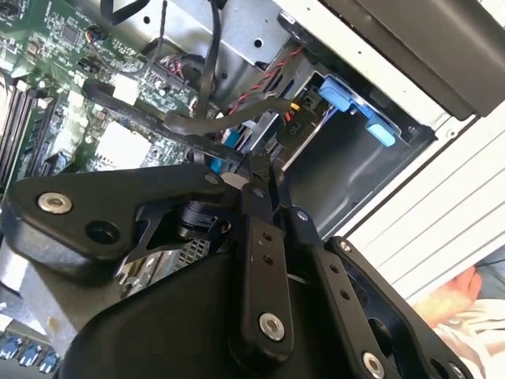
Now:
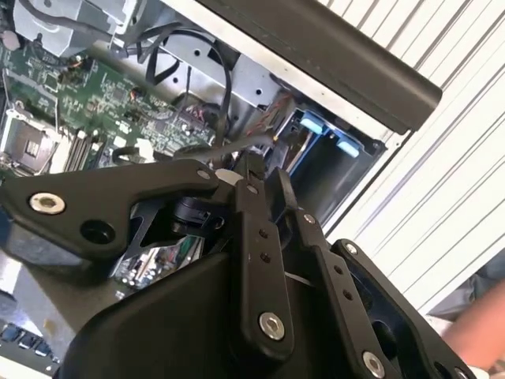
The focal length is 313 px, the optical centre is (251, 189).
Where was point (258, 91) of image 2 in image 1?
[257, 43]
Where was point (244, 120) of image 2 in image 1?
[234, 79]
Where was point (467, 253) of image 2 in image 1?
[470, 244]
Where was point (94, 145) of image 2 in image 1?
[40, 101]
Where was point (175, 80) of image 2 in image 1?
[146, 19]
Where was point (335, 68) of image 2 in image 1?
[386, 12]
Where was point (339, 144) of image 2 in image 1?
[370, 128]
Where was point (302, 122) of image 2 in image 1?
[321, 93]
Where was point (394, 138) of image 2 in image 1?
[449, 125]
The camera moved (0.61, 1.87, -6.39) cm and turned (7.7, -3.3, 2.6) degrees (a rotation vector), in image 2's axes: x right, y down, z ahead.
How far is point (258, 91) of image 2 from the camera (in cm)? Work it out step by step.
Same point in image 1: (257, 43)
Lens distortion: small
Without the rotation = (257, 43) rotated by (-7.7, 3.3, -2.6) degrees = (269, 91)
Disparity in x = 269 - 258 = 11 px
Pixels from centre = 269 - 251 = 18 px
Depth = (focal length * move right - pixels from centre * move ahead) / disparity = (313 * 0.61 - 18 * (-6.39)) / 11 = (190.93 - (-115.02)) / 11 = 305.95 / 11 = 27.8 cm
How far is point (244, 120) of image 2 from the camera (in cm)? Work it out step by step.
Same point in image 1: (234, 79)
Lens distortion: small
Without the rotation = (234, 79) rotated by (-7.7, 3.3, -2.6) degrees = (249, 125)
Disparity in x = 249 - 244 = 5 px, too small to triangulate
Depth by eye ~ 37.0 cm
